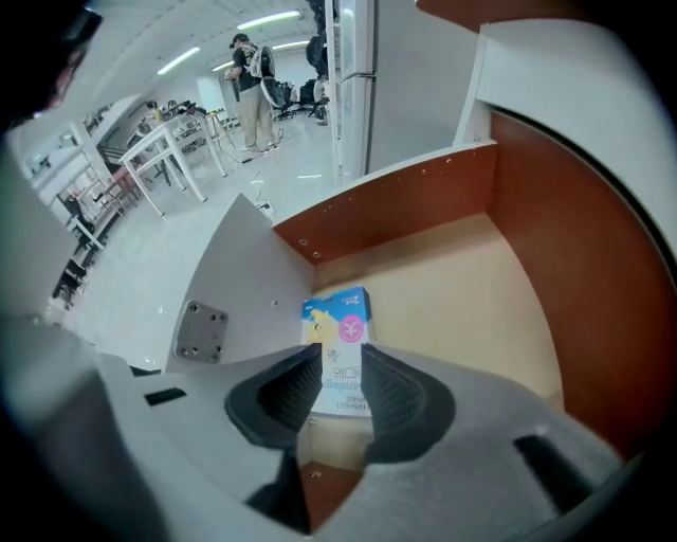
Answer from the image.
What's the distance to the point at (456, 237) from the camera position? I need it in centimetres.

17.1 cm

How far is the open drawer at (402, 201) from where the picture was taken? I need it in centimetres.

16.1 cm

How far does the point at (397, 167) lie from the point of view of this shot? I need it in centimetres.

13.6 cm

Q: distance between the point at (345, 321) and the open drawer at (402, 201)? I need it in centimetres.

14.5 cm

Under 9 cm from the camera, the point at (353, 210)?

no

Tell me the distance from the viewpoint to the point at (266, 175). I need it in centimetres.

136.1 cm

